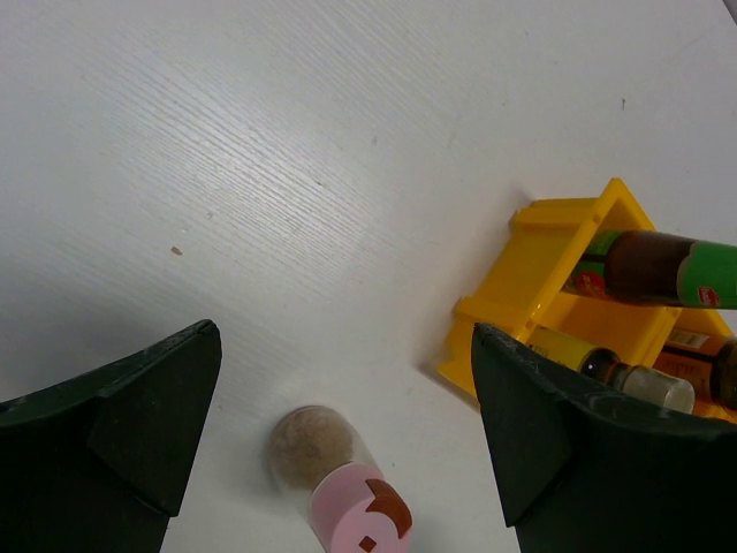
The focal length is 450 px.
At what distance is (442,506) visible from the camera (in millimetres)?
379

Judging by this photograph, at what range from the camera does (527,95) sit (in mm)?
368

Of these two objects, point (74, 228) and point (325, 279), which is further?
point (325, 279)

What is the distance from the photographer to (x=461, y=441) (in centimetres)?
37.9

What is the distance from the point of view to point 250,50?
0.914 feet

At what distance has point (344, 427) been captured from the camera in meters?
0.304

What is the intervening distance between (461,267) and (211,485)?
24.0 cm

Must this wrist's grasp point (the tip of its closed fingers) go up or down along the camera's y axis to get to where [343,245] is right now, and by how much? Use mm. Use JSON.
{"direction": "up", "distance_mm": 41}

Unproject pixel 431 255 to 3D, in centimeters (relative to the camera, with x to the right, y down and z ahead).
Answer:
(5.5, -2.0, 34.8)

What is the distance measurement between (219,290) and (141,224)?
0.060 m

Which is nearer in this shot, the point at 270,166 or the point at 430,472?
the point at 270,166

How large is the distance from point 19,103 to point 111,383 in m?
0.224

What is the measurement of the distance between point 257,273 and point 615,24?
385 millimetres

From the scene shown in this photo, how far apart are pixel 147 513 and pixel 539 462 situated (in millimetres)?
86

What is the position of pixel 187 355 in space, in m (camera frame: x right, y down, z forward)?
(-0.047, 0.020, 0.122)

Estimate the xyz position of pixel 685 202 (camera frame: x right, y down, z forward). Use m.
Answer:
(0.340, -0.082, 0.467)

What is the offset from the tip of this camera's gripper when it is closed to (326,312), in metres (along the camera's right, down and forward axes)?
(-0.018, 0.006, 0.169)

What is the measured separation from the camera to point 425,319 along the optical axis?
352 millimetres

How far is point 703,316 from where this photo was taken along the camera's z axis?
0.372 meters

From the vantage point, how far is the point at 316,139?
0.301 metres

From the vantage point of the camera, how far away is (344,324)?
325mm

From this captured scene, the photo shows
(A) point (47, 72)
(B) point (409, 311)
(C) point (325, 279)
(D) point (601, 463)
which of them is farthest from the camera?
(B) point (409, 311)

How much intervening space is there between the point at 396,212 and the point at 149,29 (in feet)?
0.625

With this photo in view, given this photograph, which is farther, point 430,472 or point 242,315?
point 430,472

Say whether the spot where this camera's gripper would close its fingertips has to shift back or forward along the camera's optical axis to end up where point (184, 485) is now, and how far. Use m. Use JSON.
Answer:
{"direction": "back", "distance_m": 0.027}

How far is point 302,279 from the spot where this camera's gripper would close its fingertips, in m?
0.163

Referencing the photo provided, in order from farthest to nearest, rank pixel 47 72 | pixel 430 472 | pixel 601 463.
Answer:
pixel 430 472 > pixel 47 72 > pixel 601 463
